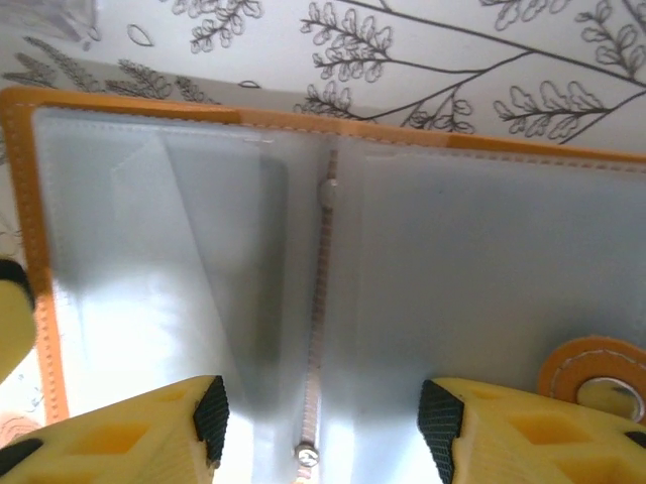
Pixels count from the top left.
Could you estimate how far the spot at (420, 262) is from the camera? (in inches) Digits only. 3.1
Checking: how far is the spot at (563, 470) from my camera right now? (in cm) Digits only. 5.7
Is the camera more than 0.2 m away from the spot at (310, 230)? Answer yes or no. No
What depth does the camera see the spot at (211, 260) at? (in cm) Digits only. 9.0
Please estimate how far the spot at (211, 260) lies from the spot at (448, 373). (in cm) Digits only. 5.8
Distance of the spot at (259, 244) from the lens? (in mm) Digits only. 85
